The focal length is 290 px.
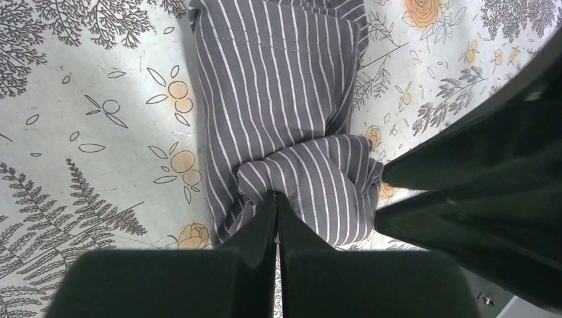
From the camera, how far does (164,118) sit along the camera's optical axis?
14.2 cm

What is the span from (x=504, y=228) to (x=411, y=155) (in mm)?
57

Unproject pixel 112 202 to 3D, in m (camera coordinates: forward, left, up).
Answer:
(0.137, 0.082, -0.019)

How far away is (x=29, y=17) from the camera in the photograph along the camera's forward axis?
4.49 inches

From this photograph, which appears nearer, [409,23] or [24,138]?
[24,138]

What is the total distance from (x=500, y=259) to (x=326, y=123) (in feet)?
0.35

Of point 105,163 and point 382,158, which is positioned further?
point 382,158

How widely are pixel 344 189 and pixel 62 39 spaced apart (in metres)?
0.15

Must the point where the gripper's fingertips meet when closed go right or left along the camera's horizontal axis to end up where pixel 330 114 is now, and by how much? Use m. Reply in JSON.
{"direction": "right", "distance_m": 0.030}

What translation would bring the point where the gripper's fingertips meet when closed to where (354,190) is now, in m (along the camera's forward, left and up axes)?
(0.007, -0.042, 0.003)

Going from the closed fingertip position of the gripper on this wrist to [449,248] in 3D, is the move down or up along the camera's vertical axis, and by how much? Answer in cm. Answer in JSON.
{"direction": "down", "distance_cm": 2.2}

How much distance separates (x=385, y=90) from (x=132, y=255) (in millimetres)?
210

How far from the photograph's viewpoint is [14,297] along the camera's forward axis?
4.87 inches

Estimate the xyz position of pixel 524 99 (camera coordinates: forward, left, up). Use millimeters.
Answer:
(121, -104, 27)

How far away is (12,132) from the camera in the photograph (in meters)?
0.12

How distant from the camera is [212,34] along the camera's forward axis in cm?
13.5

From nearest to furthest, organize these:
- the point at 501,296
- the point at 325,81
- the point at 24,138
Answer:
the point at 24,138
the point at 325,81
the point at 501,296

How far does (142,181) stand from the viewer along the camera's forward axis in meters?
0.14

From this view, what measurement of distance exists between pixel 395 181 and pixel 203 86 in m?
0.12

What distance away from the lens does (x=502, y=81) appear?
282 mm

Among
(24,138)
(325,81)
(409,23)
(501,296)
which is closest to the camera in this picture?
(24,138)

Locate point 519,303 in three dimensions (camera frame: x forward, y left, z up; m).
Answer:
(0.360, -0.302, -0.181)

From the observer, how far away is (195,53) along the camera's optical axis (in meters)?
0.14

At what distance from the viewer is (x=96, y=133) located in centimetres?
13.0

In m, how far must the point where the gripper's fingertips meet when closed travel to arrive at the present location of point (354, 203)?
0.04

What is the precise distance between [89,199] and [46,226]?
20 millimetres

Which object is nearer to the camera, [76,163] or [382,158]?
[76,163]
